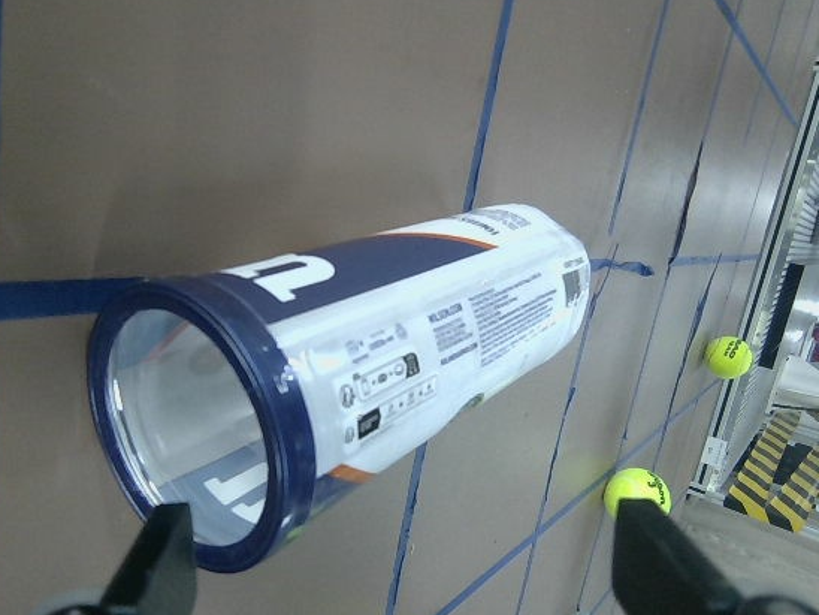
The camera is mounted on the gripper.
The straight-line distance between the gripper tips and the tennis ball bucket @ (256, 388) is 0.043 m.
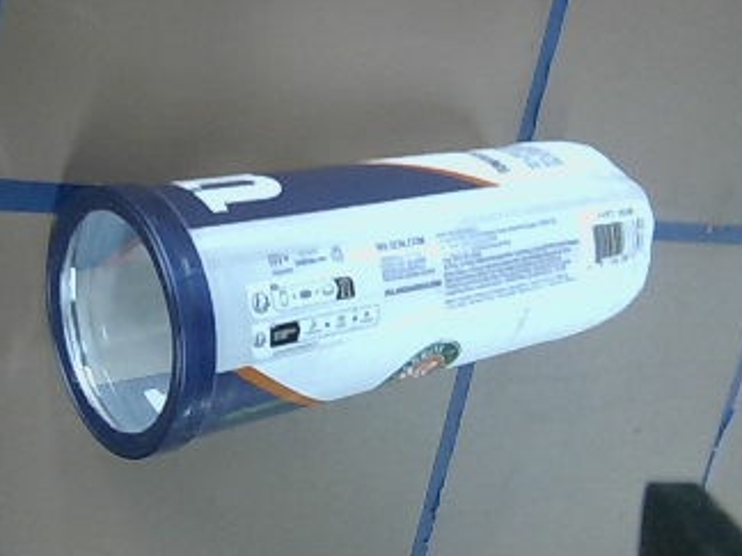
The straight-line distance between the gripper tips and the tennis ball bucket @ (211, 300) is 0.118 m.
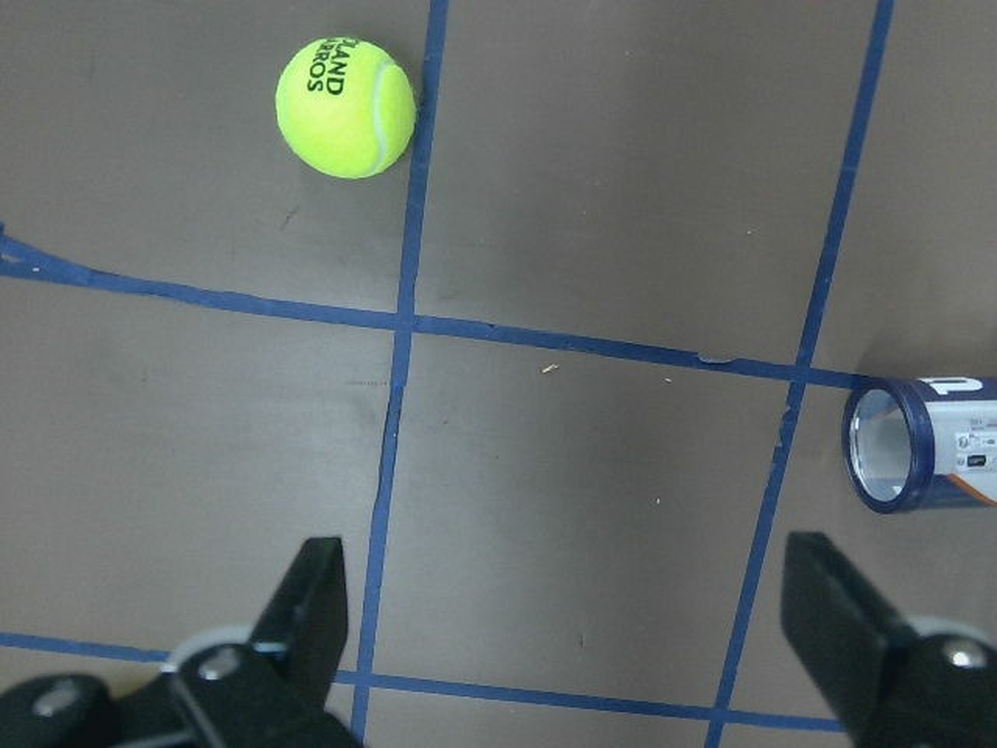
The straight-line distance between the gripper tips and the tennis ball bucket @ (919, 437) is 0.295 m.
